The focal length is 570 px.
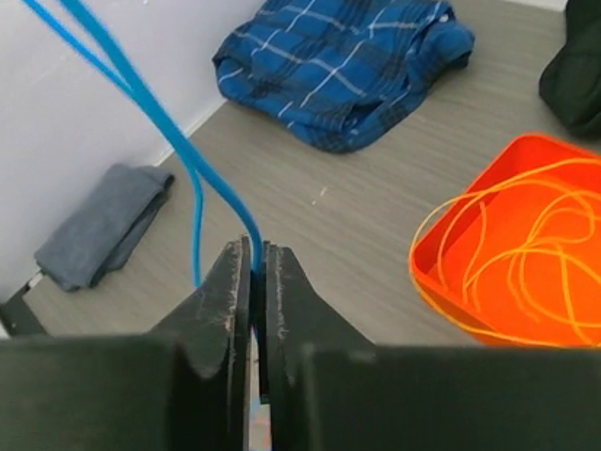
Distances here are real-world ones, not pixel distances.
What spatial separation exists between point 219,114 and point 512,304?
47.8cm

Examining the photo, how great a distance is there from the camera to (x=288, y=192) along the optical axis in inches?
26.59

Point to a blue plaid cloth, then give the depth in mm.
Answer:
(344, 63), 716 mm

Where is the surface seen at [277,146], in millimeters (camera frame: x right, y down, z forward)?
(-30, -102, 726)

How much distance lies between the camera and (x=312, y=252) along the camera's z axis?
0.61 m

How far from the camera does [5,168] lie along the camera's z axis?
2.314 ft

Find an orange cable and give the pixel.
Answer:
(562, 253)

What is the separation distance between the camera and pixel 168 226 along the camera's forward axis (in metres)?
0.71

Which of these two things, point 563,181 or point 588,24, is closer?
point 563,181

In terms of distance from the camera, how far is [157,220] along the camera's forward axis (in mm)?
720

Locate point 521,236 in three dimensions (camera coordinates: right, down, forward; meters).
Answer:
(0.207, 0.010, 0.544)

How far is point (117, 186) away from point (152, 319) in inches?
8.27

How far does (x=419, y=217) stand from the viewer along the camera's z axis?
597 millimetres

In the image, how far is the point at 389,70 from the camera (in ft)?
2.31

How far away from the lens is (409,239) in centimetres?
58.6

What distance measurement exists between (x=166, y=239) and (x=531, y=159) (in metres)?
0.42

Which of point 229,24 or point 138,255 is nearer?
point 138,255

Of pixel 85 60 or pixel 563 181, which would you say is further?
pixel 85 60

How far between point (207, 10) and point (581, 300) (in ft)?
2.01
